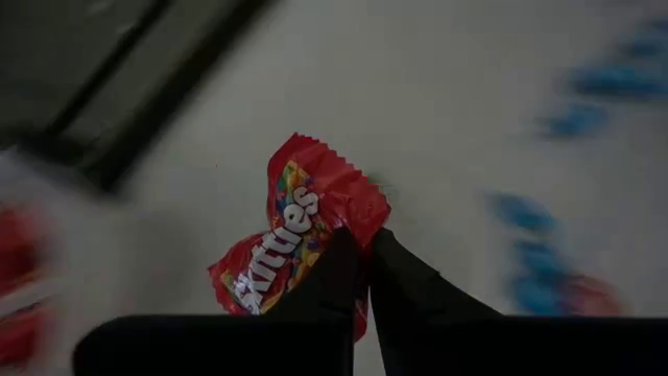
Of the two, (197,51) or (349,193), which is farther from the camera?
(197,51)

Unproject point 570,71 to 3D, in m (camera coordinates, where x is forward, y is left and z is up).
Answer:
(0.242, -0.169, 0.086)

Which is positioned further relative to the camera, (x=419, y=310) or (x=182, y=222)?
(x=182, y=222)

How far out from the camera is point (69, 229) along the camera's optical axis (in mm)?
292

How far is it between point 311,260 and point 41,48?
0.385 m

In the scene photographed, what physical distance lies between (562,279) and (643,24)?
19.0 cm

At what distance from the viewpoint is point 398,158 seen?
0.836 feet

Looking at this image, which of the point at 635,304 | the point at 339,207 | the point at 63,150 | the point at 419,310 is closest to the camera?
the point at 419,310

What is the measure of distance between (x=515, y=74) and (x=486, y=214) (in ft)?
0.349

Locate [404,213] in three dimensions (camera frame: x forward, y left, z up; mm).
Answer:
(249, -50, -16)

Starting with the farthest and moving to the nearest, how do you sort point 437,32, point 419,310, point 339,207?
point 437,32 > point 339,207 > point 419,310

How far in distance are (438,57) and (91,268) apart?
1.094ft

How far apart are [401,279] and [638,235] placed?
0.781 ft

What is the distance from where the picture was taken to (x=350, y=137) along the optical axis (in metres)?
0.263

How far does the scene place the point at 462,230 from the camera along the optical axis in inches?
9.46

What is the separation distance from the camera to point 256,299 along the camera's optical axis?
107 mm

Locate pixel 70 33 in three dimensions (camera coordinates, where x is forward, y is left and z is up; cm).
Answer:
(31.8, 25.3, 15.0)

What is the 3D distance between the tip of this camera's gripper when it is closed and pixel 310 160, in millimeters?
35

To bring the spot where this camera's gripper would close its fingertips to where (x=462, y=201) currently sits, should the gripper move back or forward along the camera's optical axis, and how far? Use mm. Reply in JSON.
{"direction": "forward", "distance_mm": 133}

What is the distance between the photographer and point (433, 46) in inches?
10.27

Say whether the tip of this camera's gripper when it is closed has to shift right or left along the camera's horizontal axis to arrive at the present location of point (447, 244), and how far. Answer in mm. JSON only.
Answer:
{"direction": "right", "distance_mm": 69}

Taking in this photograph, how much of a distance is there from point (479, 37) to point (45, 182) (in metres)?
0.388

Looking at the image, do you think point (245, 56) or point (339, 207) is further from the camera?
point (245, 56)

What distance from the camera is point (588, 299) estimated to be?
204 mm

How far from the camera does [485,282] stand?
0.233 metres

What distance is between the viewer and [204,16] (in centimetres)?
28.3

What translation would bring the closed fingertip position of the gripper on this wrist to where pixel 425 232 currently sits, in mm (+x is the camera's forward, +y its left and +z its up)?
(135, -54, -11)
